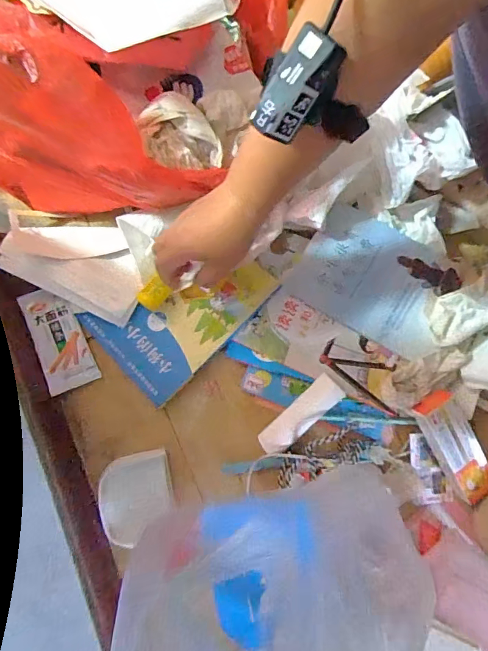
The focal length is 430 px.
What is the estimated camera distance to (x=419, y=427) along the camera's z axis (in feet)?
1.782

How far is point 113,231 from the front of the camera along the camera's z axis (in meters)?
0.591

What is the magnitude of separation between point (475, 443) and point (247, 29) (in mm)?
557

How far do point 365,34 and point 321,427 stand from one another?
407 millimetres

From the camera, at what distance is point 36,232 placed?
0.566 metres

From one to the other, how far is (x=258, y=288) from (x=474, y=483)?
35.7 cm

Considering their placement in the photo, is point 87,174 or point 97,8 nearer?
point 97,8

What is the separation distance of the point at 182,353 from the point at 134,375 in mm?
69

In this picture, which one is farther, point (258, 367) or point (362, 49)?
point (258, 367)

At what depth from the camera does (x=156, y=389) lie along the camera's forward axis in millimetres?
546

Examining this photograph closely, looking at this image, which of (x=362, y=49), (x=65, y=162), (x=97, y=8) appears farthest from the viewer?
(x=65, y=162)

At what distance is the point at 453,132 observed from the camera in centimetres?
52.0

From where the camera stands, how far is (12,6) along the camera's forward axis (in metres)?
0.400

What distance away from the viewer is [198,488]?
537 mm

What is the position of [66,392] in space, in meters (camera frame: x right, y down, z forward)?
(-0.225, 0.086, 0.548)

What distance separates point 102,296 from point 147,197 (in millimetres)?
145

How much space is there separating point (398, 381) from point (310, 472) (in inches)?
5.90

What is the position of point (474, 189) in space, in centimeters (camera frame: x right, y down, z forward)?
(29.3, -17.3, 54.8)

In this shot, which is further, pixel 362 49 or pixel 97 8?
pixel 97 8

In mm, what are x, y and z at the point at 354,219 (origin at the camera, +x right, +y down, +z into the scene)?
(145, -139, 566)

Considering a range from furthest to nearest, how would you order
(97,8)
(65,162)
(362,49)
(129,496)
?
(129,496) → (65,162) → (97,8) → (362,49)

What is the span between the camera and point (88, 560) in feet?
1.467

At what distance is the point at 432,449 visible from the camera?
541mm
